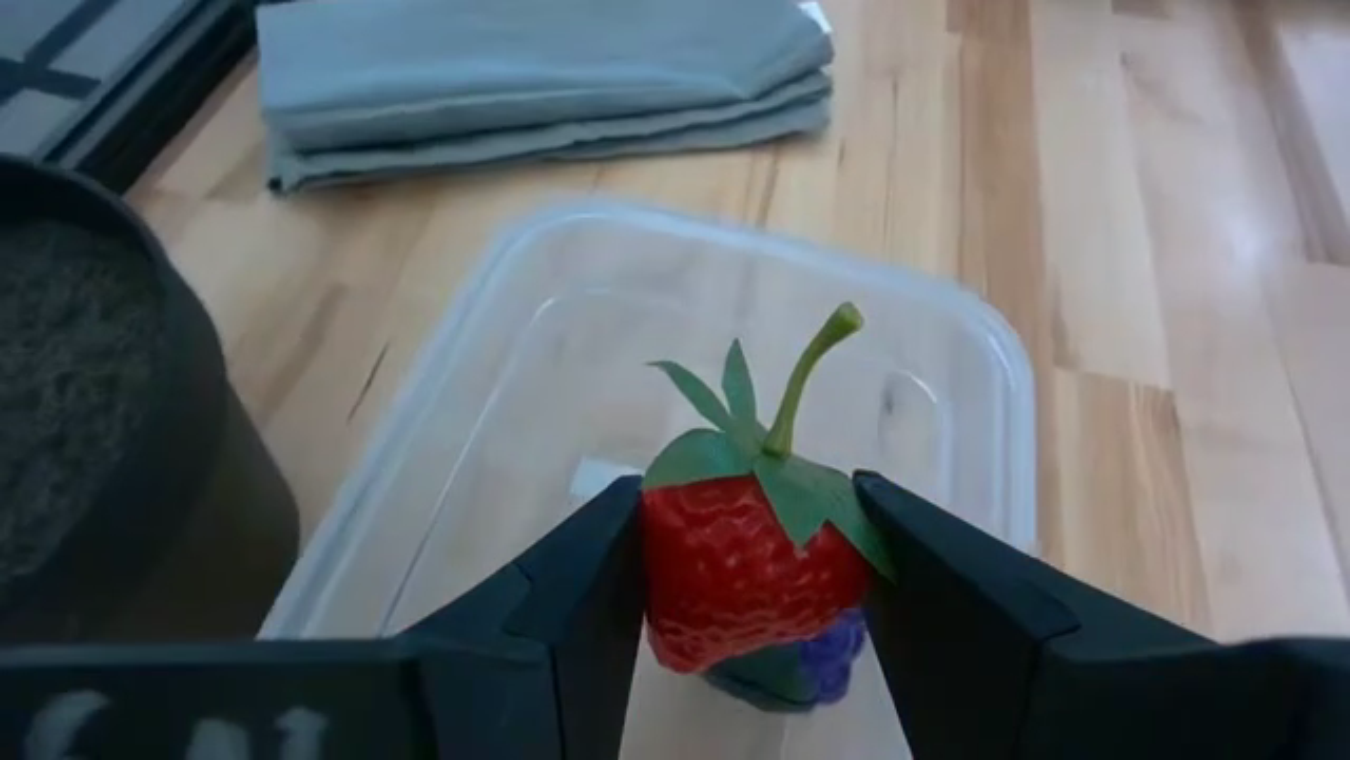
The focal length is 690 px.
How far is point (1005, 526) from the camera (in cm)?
12.8
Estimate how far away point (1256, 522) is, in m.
0.221
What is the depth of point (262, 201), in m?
0.266
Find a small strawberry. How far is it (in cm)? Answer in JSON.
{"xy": [762, 545], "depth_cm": 8.8}
